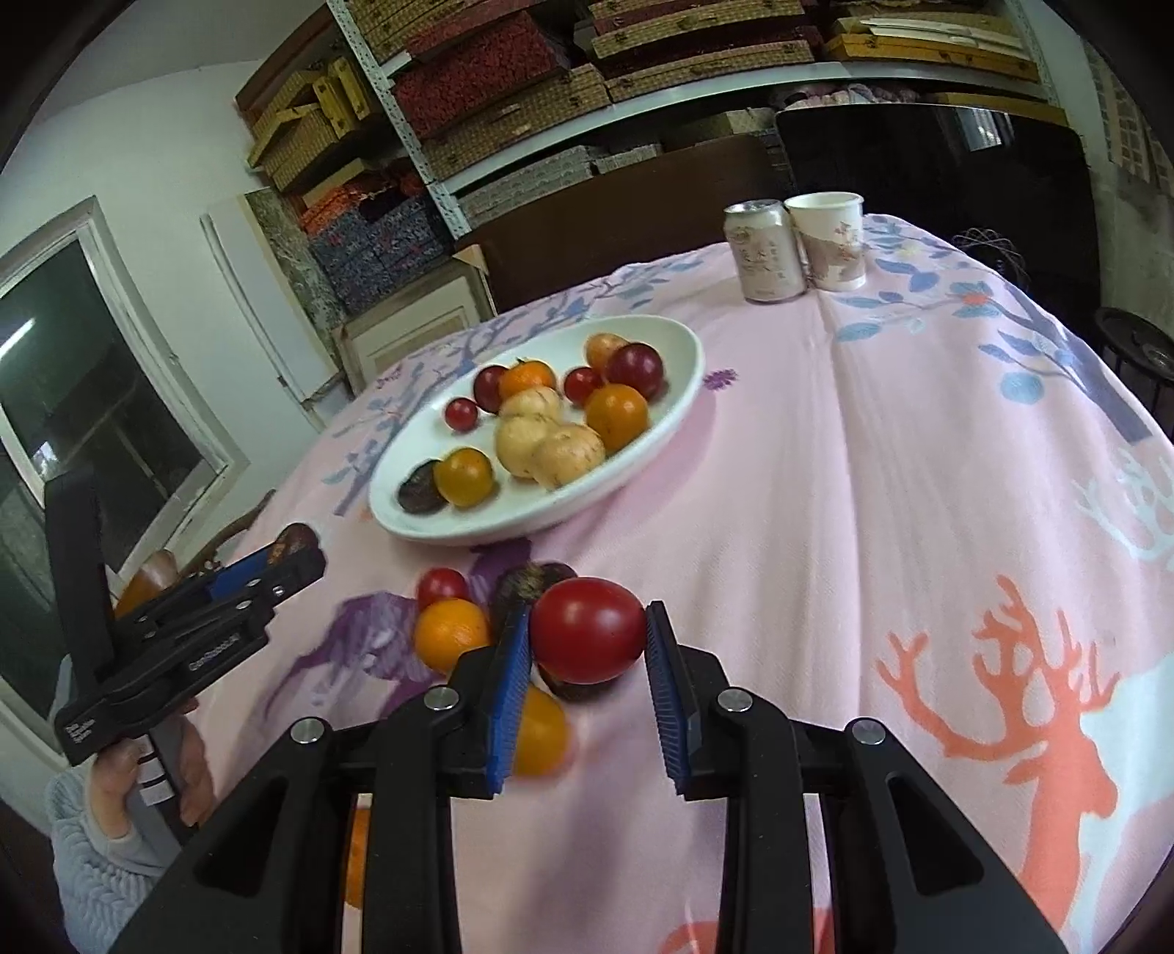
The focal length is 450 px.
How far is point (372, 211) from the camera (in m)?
1.212
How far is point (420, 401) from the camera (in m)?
0.503
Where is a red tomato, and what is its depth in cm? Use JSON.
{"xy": [585, 624], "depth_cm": 11.0}
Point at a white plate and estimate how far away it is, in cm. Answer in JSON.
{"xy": [679, 346], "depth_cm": 30.0}
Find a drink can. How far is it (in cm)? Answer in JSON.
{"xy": [760, 236], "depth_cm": 31.9}
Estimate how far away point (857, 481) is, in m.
0.187
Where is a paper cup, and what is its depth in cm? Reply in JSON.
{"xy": [829, 220], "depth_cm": 28.3}
